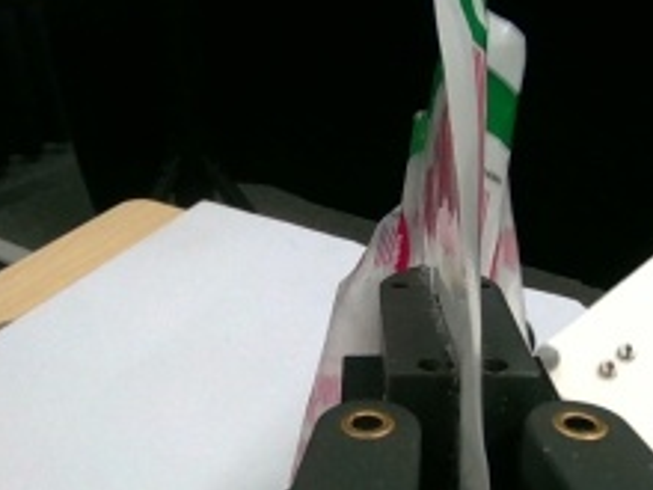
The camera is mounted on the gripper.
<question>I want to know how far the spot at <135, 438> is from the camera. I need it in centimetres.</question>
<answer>Approx. 42.6 centimetres</answer>
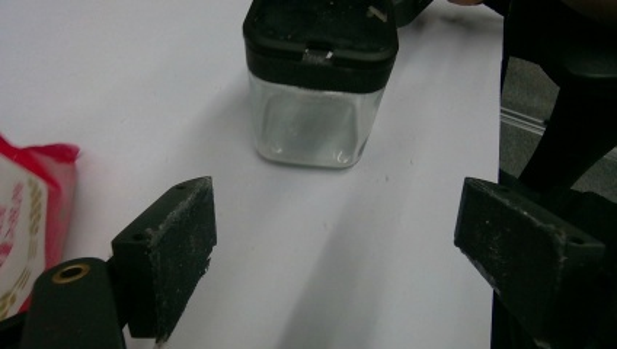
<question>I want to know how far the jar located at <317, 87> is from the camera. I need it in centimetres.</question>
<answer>Approx. 14.7 centimetres</answer>
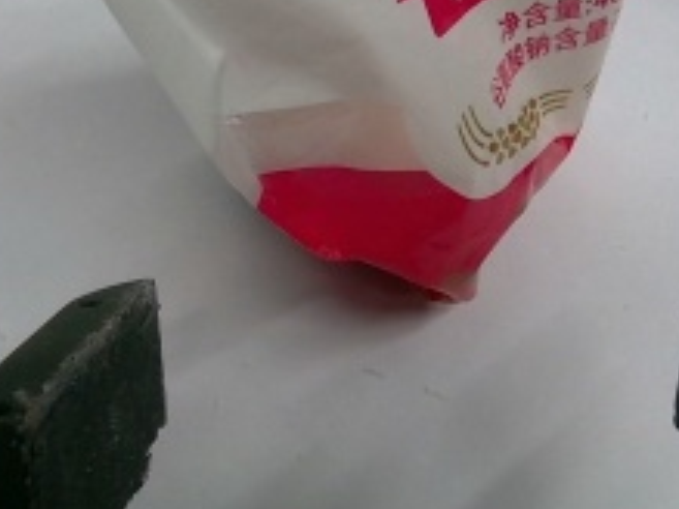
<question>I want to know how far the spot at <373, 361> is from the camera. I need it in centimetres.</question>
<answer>Approx. 15.3 centimetres</answer>
